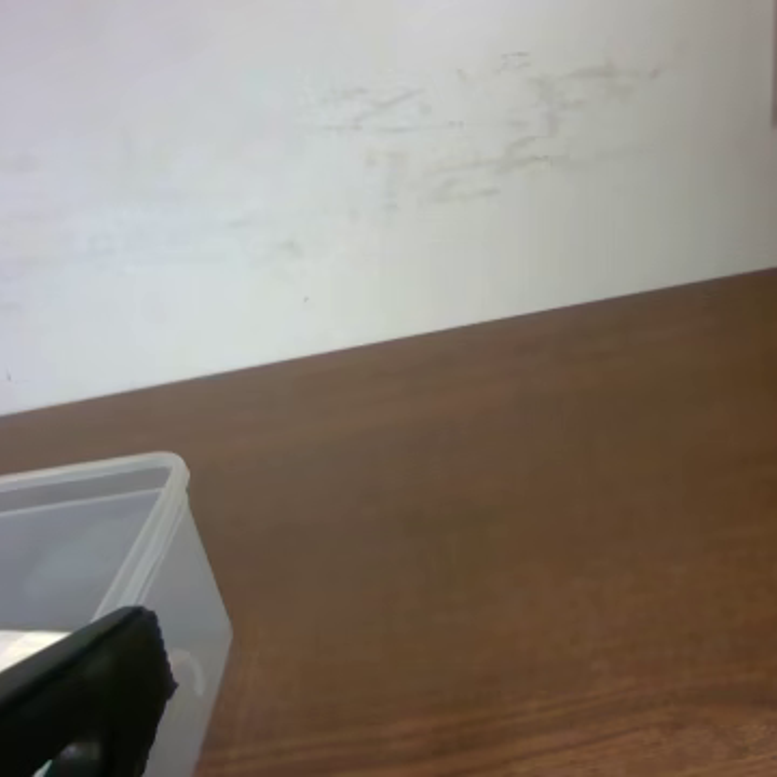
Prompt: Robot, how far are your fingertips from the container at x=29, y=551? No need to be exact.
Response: roughly 30 centimetres

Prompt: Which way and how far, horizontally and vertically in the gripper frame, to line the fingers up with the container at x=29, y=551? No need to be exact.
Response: left by 21 centimetres, down by 13 centimetres

